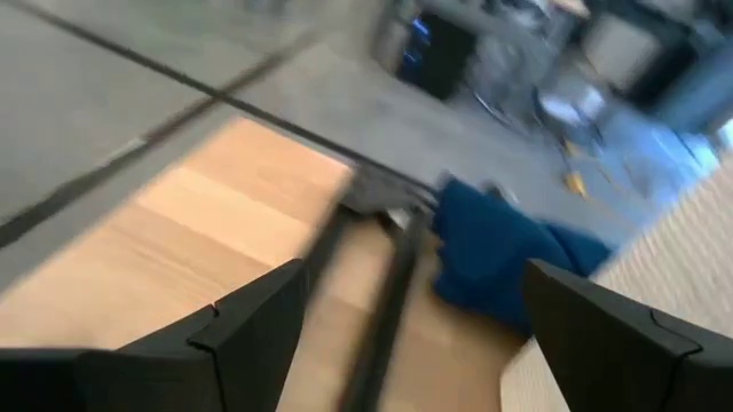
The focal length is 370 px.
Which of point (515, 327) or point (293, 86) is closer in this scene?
point (515, 327)

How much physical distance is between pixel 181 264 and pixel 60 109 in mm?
1646

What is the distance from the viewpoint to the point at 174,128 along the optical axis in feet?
5.022

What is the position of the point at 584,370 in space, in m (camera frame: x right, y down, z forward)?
(0.044, 0.033, 0.075)

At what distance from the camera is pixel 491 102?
2787mm

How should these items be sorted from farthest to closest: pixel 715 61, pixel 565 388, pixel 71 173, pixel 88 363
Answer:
pixel 715 61, pixel 71 173, pixel 565 388, pixel 88 363

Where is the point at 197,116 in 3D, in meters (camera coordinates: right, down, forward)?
(-0.761, -0.413, 1.629)

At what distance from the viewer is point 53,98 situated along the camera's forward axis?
1.421 meters

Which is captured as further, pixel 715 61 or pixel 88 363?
pixel 715 61

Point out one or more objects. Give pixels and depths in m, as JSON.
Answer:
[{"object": "blue cloth", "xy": [504, 252], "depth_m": 0.244}, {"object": "black frame rail", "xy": [384, 299], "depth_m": 0.239}]

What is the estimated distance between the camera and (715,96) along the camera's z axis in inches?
129.98

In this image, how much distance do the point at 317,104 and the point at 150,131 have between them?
844 millimetres

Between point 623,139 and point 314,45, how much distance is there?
8.809 feet

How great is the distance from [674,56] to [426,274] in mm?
4226

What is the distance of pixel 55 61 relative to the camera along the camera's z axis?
1.571 meters

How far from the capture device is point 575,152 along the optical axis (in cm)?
267.2

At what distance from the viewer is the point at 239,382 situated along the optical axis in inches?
2.63

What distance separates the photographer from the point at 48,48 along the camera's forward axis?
1.616 metres
